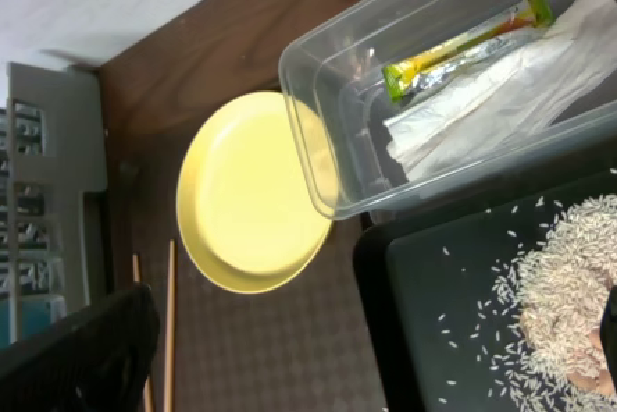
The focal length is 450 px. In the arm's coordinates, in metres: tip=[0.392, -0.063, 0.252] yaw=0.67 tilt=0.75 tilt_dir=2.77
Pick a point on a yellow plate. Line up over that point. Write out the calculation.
Yellow plate: at (253, 224)
Spot straight below the gripper: (527, 275)
Offset right in the picture ≈ -0.247 m
Offset up in the picture ≈ 0.040 m
Picture right, in the arm's axes = (cos(yaw), sin(yaw)) = (cos(0.67), sin(0.67)) = (0.784, 0.621)
Picture up, in the arm's axes = (-sin(yaw), cos(yaw)) = (-0.621, 0.784)
Move = offset right × picture right + offset up × picture up = -0.247 × (0.784, 0.621) + 0.040 × (-0.621, 0.784) = (-0.218, -0.122) m
Target = tip + move = (0.392, -0.063) + (-0.218, -0.122) = (0.174, -0.185) m
Length of the move = √((-0.218)² + (-0.122)²) = 0.250 m
Already lined up (within 0.02 m)? 0.250 ≥ 0.02, so no
